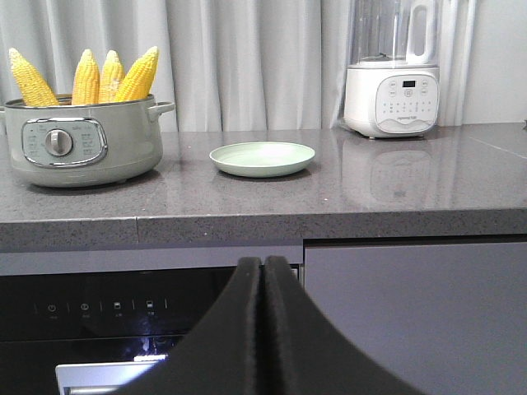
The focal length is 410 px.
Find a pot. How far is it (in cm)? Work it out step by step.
Position in the image: (64, 144)
Edges: (87, 105), (87, 185)
Span in the image = 185 − 105 = 80 px
Real span ≈ 12.2 cm
Depth = focal length × real span / span in the image = 410 × 12.2 / 80 = 62.5 cm
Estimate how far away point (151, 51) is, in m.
0.699
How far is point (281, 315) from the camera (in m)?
0.085
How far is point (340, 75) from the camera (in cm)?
110.8
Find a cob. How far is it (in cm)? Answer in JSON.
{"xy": [37, 94], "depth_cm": 69.7}
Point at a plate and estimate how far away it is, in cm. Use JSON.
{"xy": [266, 158], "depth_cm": 80.1}
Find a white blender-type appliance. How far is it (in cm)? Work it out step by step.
Position in the image: (392, 78)
Edges: (347, 68), (438, 69)
Span in the image = √((438 − 347)² + (69 − 68)²) = 91 px
Real span ≈ 20.7 cm
Depth = focal length × real span / span in the image = 410 × 20.7 / 91 = 93.3 cm
